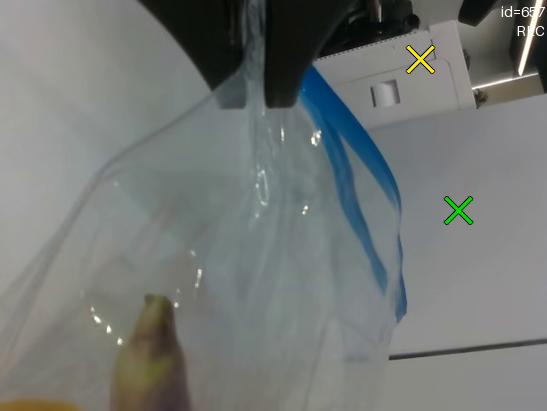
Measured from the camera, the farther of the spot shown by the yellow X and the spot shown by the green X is the spot shown by the yellow X.
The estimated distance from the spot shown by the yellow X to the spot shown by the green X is 9 inches.
